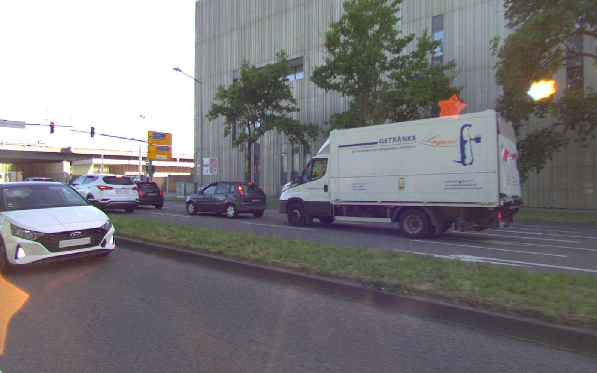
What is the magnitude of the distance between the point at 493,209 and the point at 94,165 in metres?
61.7

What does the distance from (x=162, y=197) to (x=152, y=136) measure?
1690cm

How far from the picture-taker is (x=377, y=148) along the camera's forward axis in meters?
10.1

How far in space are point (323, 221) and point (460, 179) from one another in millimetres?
5432

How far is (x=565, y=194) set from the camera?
855 inches

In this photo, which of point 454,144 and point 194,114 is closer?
point 454,144

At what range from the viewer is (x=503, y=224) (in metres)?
8.49

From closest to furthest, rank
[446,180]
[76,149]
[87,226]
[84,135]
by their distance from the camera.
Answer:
[87,226], [446,180], [84,135], [76,149]

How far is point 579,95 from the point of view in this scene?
1462 centimetres

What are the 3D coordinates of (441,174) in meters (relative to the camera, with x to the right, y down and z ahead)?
(3.35, -0.29, 9.07)

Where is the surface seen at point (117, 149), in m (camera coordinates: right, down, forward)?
(-34.73, -6.79, 69.22)

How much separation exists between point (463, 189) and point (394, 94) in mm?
11353

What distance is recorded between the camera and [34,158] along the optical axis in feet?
201

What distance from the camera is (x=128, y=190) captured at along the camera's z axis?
1532 centimetres

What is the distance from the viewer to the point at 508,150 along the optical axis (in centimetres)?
848

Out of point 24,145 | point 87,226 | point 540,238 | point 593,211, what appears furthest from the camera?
point 24,145

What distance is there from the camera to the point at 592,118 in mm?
18616

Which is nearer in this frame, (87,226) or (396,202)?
(87,226)

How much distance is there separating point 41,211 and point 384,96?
16098 mm

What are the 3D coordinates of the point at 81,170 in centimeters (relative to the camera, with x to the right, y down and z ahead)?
(-3603, -262, 5976)

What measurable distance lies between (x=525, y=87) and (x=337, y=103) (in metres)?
17.3

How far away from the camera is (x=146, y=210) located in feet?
65.3

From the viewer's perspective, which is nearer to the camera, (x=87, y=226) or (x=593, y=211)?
(x=87, y=226)
